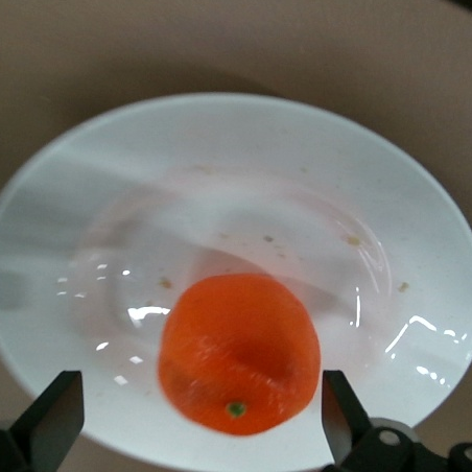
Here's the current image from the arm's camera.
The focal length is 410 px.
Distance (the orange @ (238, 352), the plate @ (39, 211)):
0.11 meters
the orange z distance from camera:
0.17 meters
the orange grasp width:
0.07 meters
